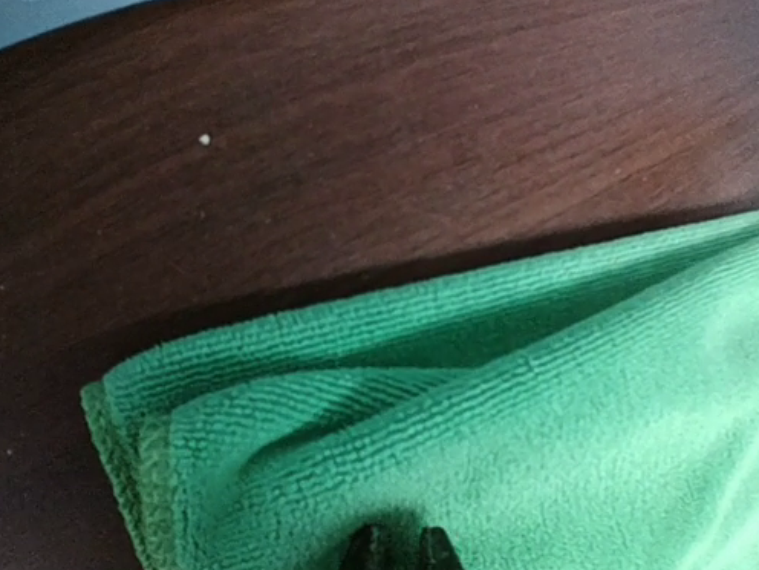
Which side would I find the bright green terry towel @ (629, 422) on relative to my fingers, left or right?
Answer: right
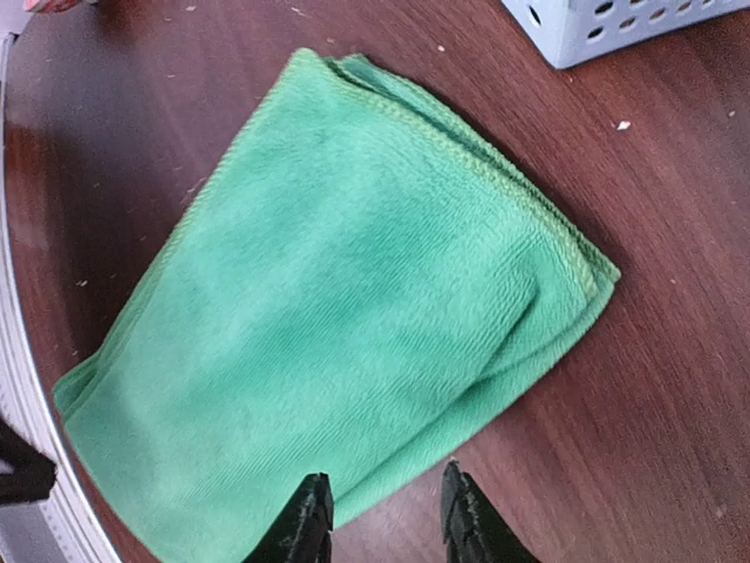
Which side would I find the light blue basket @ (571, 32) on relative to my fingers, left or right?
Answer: right
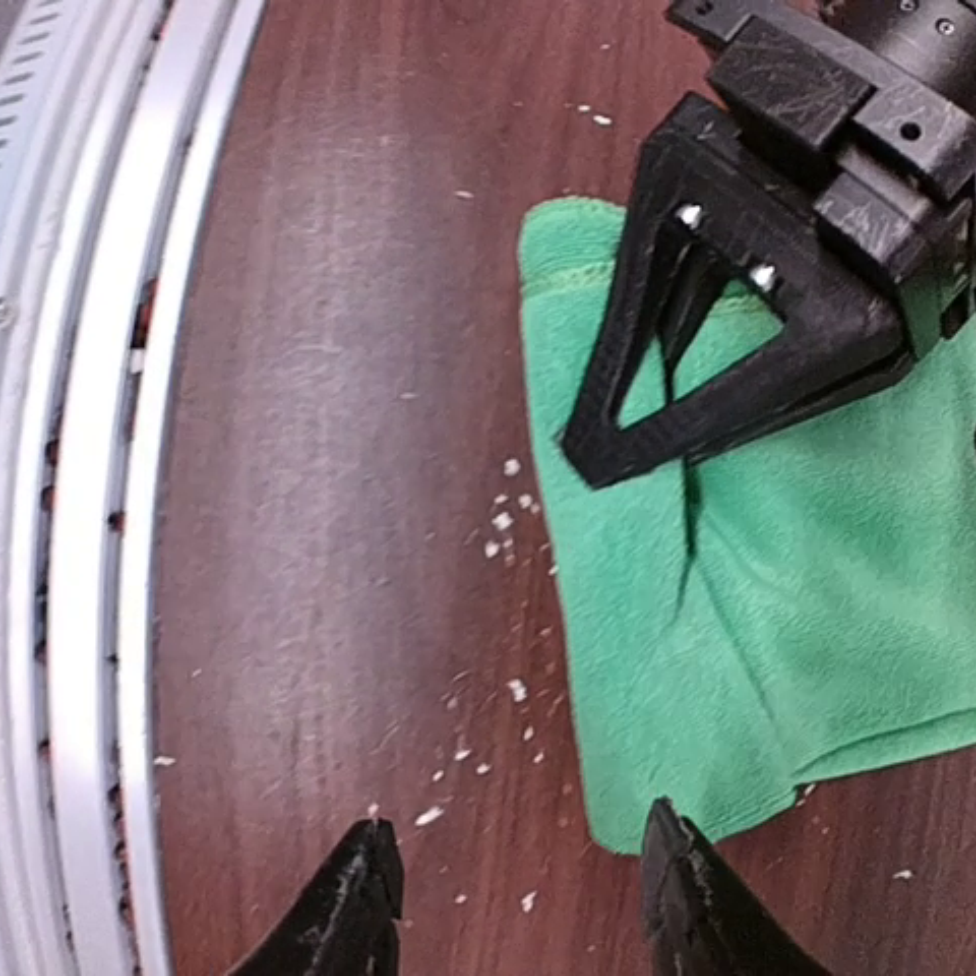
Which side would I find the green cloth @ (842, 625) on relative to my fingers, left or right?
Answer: right
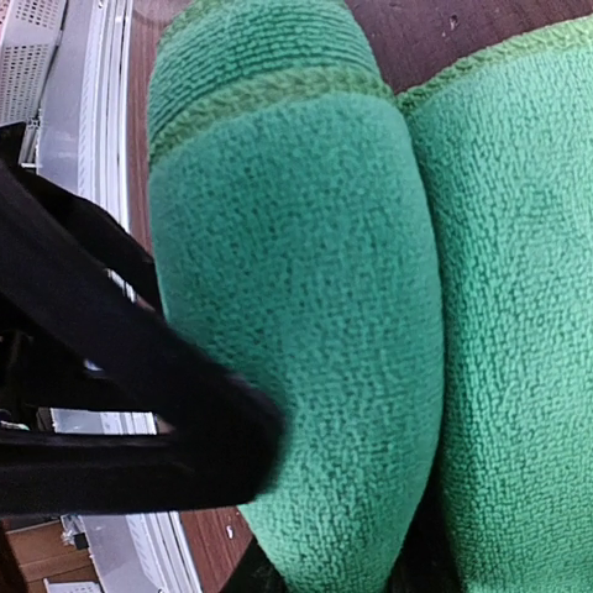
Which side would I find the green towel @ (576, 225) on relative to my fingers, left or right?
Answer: right
